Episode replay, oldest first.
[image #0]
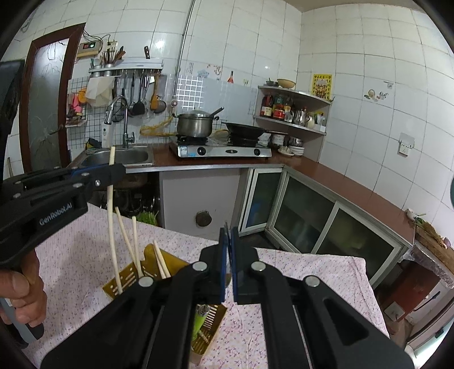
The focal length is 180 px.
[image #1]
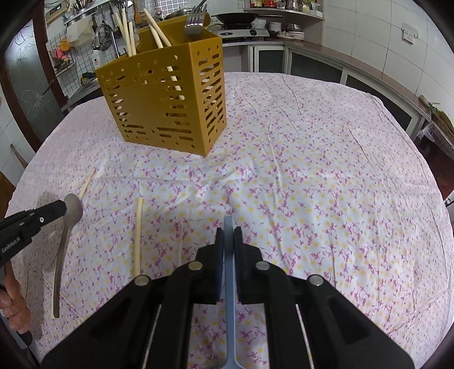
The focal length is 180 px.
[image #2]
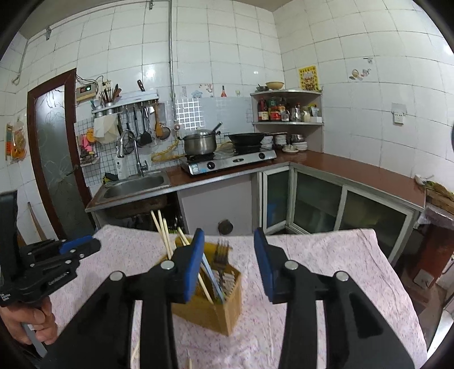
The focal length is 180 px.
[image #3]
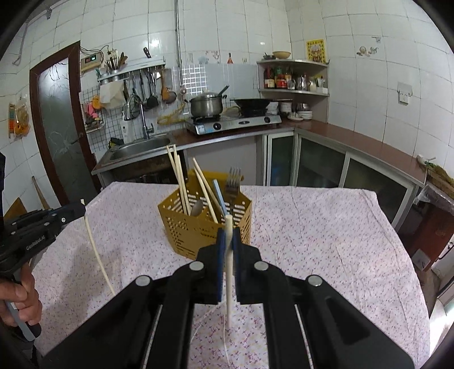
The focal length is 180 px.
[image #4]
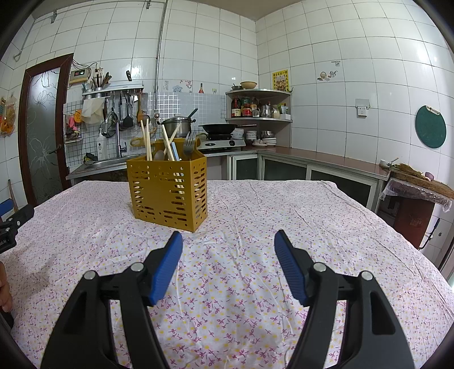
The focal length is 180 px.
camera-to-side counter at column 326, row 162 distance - 101.0 centimetres
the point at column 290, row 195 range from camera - 47.6 centimetres
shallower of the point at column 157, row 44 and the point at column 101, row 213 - the point at column 101, row 213
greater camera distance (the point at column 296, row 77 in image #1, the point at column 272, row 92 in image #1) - the point at column 296, row 77 in image #1
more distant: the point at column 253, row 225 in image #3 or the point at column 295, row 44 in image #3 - the point at column 295, row 44 in image #3
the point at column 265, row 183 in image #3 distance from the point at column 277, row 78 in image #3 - 109.2 centimetres
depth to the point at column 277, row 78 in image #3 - 148.8 centimetres
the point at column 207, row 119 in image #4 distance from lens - 180.8 centimetres
